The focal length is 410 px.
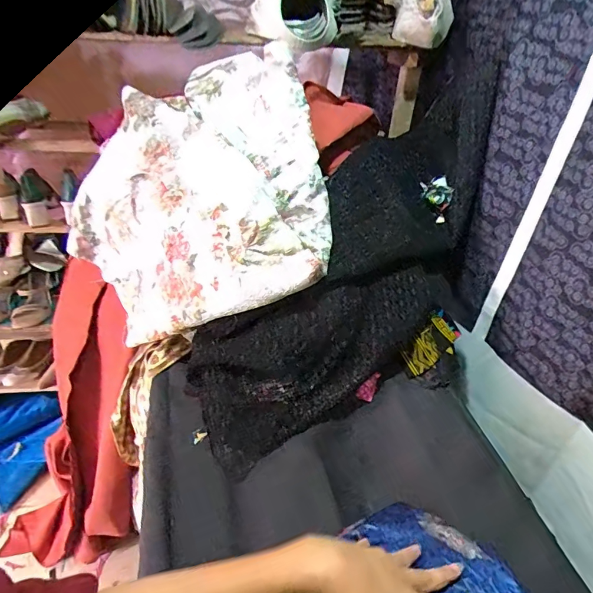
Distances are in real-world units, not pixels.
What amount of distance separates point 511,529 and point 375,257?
0.414 meters

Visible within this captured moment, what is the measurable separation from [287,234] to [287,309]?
113 millimetres

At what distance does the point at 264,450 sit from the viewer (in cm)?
55.0

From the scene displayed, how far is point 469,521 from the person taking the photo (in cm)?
52.6

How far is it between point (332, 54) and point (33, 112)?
847mm

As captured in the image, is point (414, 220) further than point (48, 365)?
No

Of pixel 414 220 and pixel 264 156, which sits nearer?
pixel 264 156

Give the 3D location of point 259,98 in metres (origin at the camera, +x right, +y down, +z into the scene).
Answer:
(-0.062, -0.334, 0.691)

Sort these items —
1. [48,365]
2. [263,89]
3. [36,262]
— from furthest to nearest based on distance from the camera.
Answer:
[48,365]
[36,262]
[263,89]

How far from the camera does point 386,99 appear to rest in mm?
1307

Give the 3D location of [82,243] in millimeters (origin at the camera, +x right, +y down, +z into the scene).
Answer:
(-382, -95, 732)

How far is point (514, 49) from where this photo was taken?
0.672 metres

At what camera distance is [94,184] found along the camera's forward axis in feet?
2.383

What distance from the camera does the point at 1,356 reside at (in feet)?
4.466

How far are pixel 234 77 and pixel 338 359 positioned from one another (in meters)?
0.524

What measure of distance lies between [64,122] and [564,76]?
3.508 feet

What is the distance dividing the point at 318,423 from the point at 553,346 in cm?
41.5

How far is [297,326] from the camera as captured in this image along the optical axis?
24.17 inches

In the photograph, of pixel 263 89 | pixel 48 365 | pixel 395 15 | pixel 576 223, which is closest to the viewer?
pixel 576 223

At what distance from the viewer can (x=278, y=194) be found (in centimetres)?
64.8

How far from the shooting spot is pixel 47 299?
112.6 cm

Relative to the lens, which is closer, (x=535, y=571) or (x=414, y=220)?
(x=535, y=571)

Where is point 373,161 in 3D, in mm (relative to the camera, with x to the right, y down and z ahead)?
(139, -245, 742)
